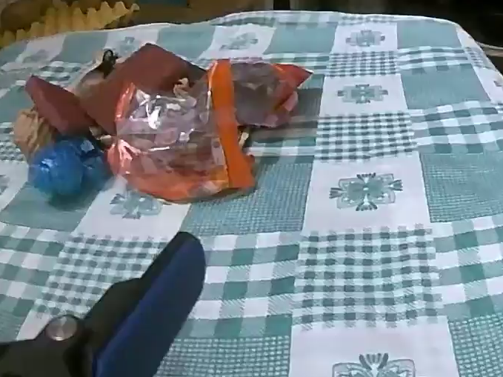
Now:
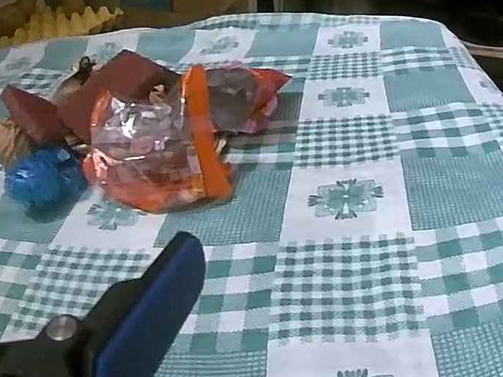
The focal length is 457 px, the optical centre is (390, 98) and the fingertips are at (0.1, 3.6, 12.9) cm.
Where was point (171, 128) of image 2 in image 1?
[196, 120]
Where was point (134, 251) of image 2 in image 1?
[158, 239]
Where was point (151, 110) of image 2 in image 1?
[176, 102]
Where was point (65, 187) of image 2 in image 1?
[88, 176]
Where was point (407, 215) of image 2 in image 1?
[425, 208]
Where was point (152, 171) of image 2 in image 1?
[176, 162]
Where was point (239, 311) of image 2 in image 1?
[263, 297]
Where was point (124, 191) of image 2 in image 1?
[147, 181]
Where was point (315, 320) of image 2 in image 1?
[338, 306]
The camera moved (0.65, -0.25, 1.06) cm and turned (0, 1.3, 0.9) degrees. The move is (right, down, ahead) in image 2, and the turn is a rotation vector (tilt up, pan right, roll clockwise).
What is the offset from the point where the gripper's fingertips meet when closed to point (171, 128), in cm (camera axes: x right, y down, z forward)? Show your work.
Same point in image 1: (196, 120)
Lens distortion: too large to triangulate
Depth by eye ≈ 27.1 cm
Right of the camera ≈ -14.1 cm
Down from the camera ≈ 1.9 cm
Offset = (right, down, depth) - fingertips = (-14.1, 1.9, 27.1) - (0.1, 3.6, 12.9) = (-14.2, -1.7, 14.2) cm
Is that point where the fingertips would close? no
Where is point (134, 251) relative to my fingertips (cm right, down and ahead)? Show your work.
Same point in image 1: (158, 239)
Lens distortion: too large to triangulate
Depth by eye ≈ 23.5 cm
Right of the camera ≈ -15.5 cm
Down from the camera ≈ 9.3 cm
Offset = (right, down, depth) - fingertips = (-15.5, 9.3, 23.5) - (0.1, 3.6, 12.9) = (-15.6, 5.7, 10.6) cm
Is that point where the fingertips would close? no
